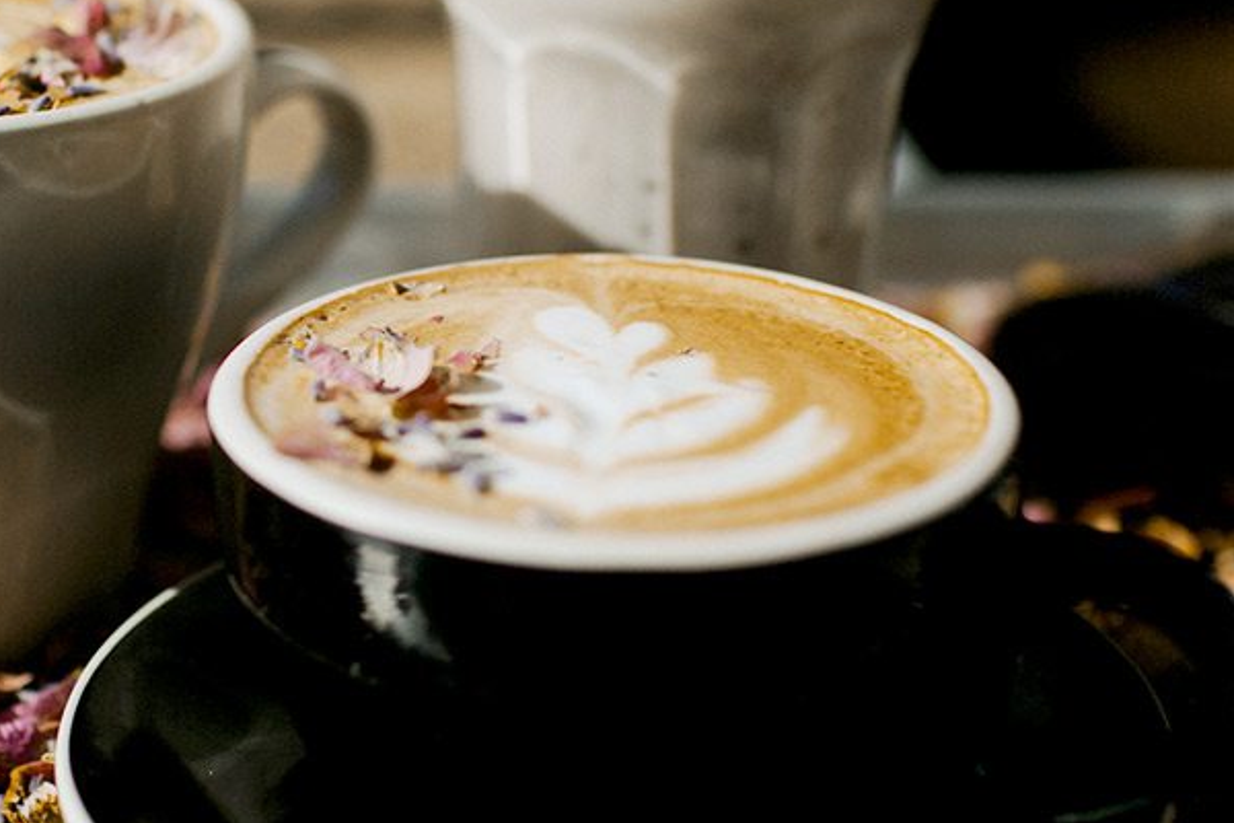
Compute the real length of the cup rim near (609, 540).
0.090 m.
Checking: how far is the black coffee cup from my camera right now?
0.351 m.
